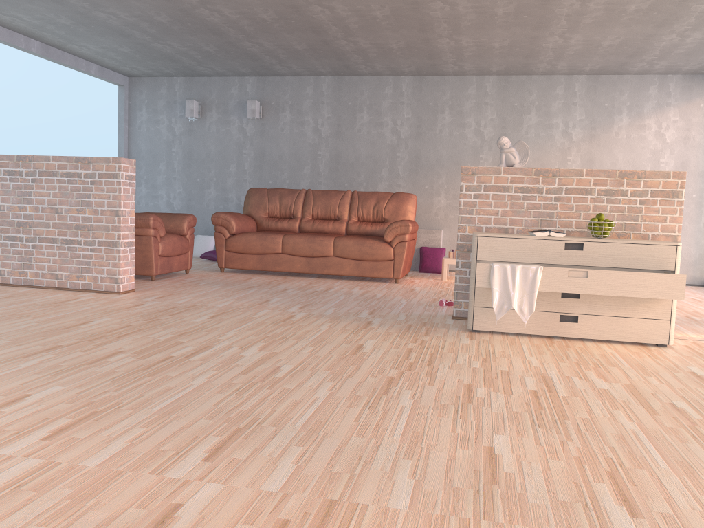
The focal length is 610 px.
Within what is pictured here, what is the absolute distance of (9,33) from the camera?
21.0 ft

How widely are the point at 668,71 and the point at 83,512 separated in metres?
7.59

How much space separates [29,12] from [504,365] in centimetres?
553

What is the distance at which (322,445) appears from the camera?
1859 millimetres

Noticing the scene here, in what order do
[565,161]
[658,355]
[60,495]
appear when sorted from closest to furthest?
[60,495] < [658,355] < [565,161]

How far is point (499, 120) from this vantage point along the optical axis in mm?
7580

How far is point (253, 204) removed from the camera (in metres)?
7.24

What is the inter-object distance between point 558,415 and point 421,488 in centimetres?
86

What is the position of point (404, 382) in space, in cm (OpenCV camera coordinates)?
(22, 50, 259)

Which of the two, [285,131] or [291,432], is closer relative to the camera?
[291,432]

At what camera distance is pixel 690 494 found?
163 cm

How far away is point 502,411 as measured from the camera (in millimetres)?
2260

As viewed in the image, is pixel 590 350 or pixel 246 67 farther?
pixel 246 67

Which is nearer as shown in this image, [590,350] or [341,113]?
[590,350]

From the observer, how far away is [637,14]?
16.9ft

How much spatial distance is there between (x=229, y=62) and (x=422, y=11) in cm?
302

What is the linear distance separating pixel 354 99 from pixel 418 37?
1.97 meters

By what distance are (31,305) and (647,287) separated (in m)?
3.85

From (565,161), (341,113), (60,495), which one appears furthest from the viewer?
(341,113)

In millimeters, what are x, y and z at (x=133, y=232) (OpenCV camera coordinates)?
(-1751, -256, 4877)

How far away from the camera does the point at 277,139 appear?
8.19 metres

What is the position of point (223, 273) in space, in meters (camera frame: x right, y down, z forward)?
(-1.39, 0.10, 6.57)

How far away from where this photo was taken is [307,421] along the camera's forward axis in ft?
6.80
